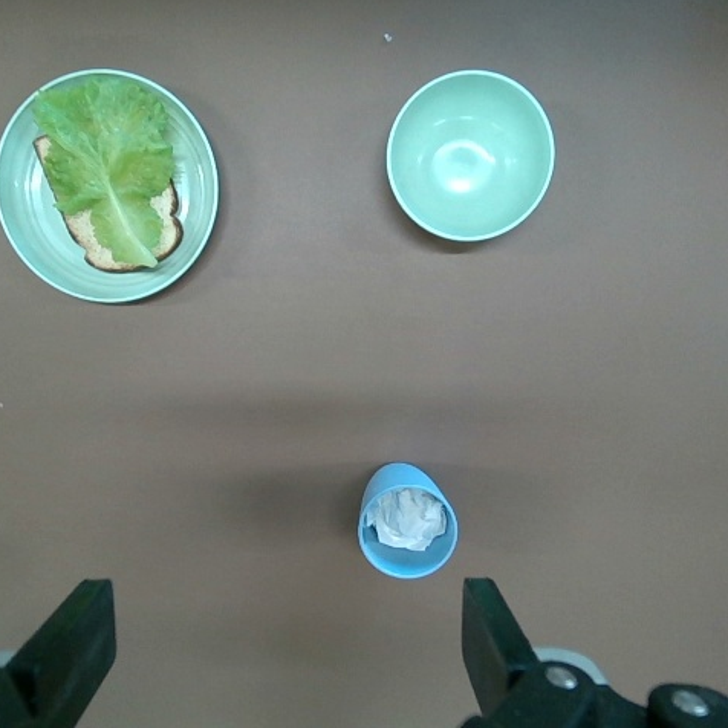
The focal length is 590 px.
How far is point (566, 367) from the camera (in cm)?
55.0
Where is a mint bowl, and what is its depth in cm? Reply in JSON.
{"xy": [470, 146], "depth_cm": 51.4}
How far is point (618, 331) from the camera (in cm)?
54.4
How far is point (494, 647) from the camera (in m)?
0.118
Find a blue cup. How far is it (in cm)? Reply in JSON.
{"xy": [399, 563], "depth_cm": 48.9}
